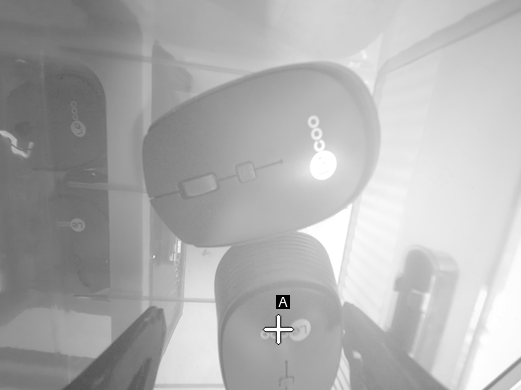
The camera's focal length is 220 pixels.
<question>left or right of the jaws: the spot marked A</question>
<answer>right</answer>
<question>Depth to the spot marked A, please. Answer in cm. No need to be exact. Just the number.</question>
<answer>9</answer>
